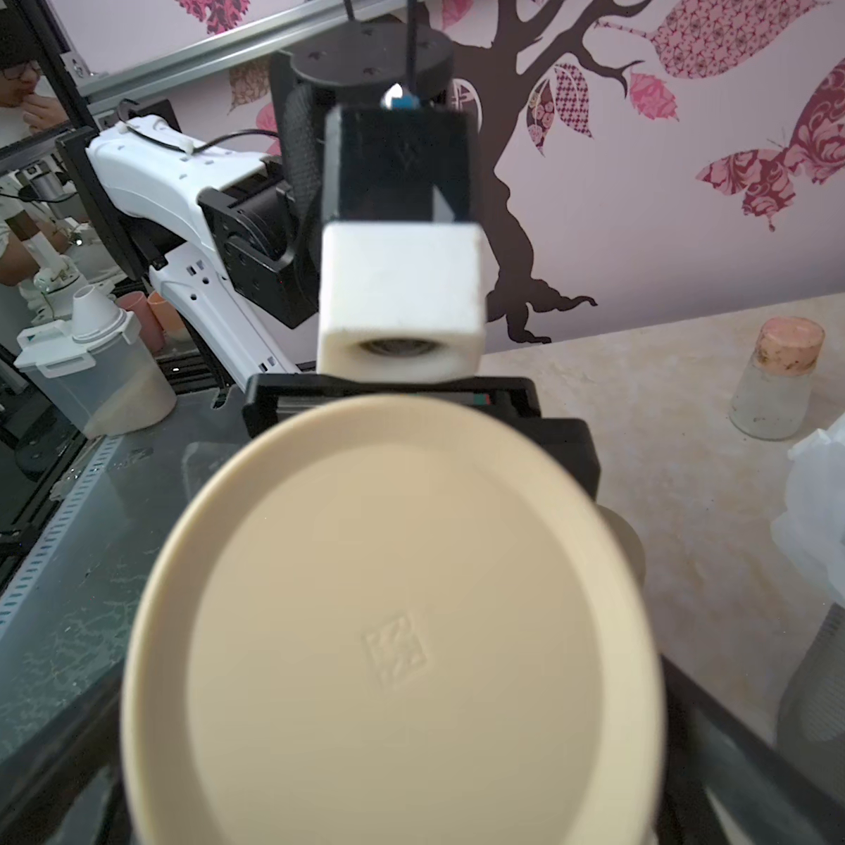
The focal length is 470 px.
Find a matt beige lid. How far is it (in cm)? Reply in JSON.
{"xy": [393, 670], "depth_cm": 6.9}
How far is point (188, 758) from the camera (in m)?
0.067
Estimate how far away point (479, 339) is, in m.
0.089
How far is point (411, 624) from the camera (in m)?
0.072
